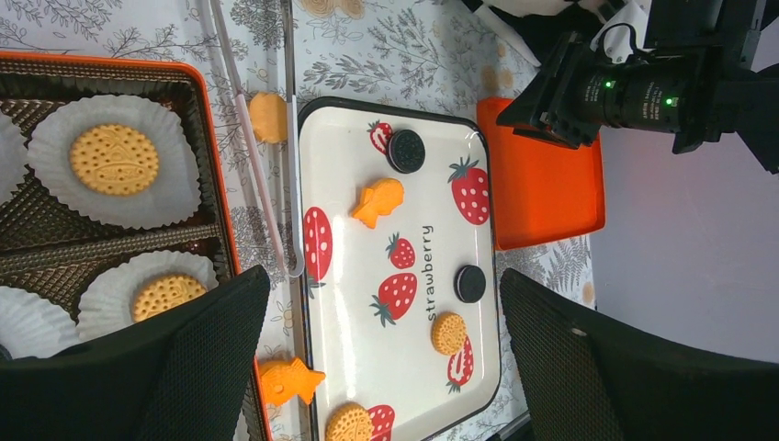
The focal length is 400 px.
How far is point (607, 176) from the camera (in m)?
0.729
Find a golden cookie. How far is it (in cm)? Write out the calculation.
Location: (115, 160)
Opposite edges: (114, 124), (114, 195)
Size in the image = 195 - 124 = 71 px
Real size ≈ 4.7 cm
Depth = focal length · real size / size in the image = 400 · 4.7 / 71 = 26.5 cm
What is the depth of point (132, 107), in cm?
26.8
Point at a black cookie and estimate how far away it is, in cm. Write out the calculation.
Location: (407, 146)
Opposite edges: (406, 130), (406, 173)
Size in the image = 173 - 130 = 43 px
Real size ≈ 4.6 cm
Depth = focal length · real size / size in the image = 400 · 4.6 / 43 = 42.8 cm
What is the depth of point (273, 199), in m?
0.340
